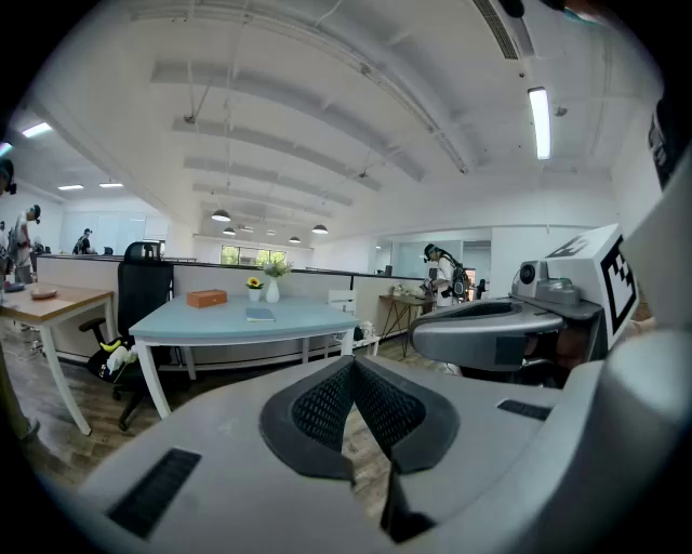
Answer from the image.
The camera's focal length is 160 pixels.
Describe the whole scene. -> A wide fisheye view looks over grey gripper jaws with dark textured pads towards a light blue table holding a brown box, a thin book and two small vases of flowers. A black office chair and a wooden table stand to the left, and a second gripper device with a black-and-white marker block is on the right. Behind a low partition, the large white room has ceiling beams, hanging lamps and several people in the background.
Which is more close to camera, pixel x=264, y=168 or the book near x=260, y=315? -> the book near x=260, y=315
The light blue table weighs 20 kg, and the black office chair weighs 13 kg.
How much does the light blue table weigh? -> The light blue table weighs 20 kg.
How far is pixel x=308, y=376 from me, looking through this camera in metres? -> about 0.07 m
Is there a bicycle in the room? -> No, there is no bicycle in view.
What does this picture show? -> It shows a fisheye view past a grey gripper into a bright indoor workspace with tables, chairs and a few people wearing headgear.
